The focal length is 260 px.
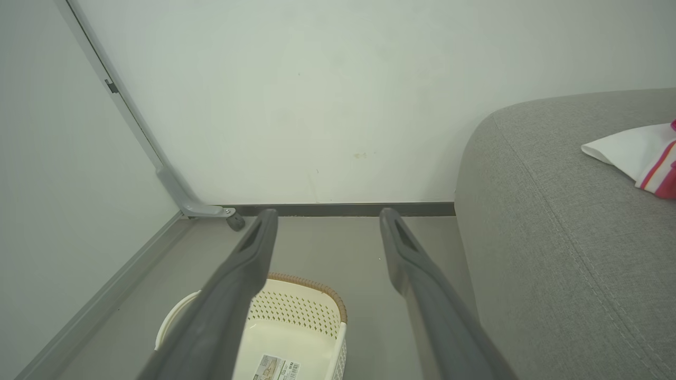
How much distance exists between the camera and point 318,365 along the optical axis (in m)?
0.489

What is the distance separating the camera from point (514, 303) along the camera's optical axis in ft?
0.885

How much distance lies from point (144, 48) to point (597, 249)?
0.896 metres

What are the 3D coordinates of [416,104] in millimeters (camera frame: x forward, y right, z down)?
(556, 167, -224)

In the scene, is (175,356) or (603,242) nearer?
(175,356)

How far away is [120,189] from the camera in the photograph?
70.5 centimetres

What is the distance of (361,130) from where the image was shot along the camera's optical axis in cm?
62.1

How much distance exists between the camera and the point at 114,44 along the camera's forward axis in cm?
61.8

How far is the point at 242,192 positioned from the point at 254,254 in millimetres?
817

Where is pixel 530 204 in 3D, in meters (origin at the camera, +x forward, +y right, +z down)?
(0.283, 0.211, -0.005)

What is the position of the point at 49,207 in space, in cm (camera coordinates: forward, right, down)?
(55.9, -65.1, -0.3)

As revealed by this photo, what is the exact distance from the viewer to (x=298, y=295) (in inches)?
19.30

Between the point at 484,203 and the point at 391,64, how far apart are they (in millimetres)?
330

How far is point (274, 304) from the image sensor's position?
0.534 meters

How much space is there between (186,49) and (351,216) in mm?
594

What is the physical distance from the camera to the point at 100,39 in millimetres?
620

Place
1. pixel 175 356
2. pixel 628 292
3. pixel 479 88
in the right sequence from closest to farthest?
pixel 175 356, pixel 628 292, pixel 479 88

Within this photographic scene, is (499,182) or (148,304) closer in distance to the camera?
(499,182)

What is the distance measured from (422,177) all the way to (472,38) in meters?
0.303

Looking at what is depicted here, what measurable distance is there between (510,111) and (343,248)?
18.93 inches

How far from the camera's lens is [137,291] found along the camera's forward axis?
0.732 m

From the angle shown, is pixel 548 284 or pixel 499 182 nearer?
pixel 548 284

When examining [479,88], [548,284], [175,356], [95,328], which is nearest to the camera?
[175,356]
